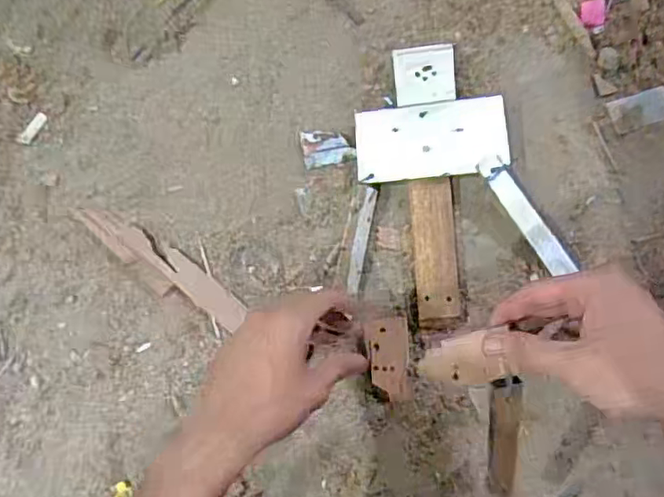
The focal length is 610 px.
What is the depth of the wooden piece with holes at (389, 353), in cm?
50.0
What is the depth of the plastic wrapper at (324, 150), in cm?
51.7
